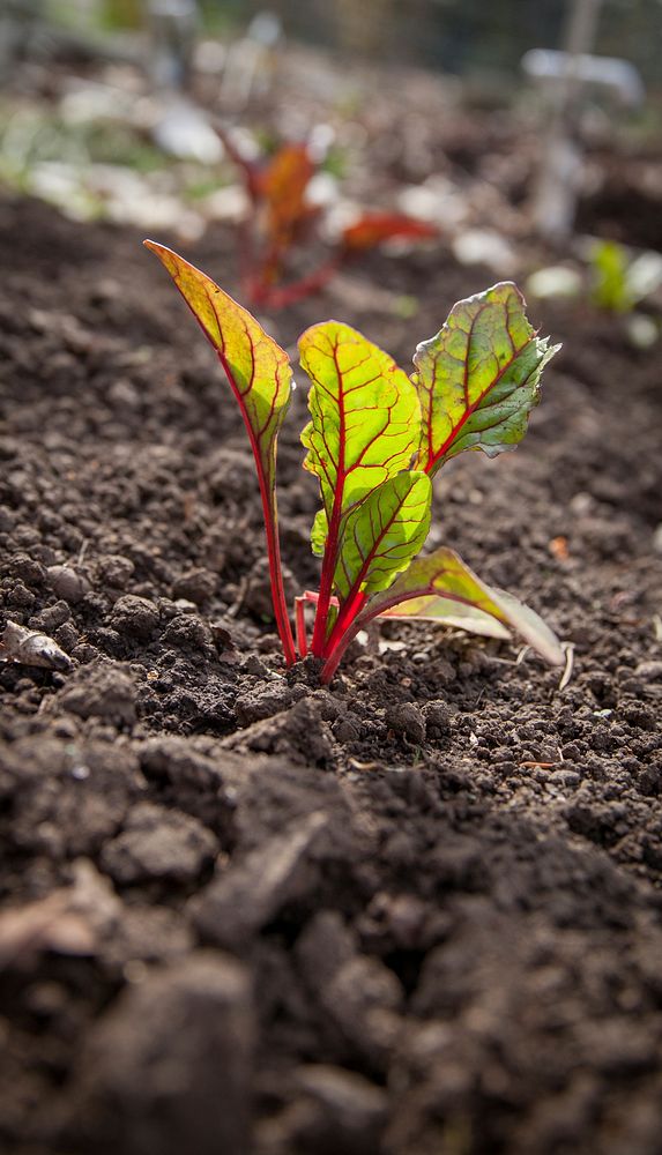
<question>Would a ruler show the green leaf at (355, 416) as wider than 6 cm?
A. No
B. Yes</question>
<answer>A</answer>
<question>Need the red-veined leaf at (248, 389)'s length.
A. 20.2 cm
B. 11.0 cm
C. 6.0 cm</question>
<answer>B</answer>
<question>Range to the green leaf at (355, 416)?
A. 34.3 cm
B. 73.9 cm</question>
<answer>A</answer>
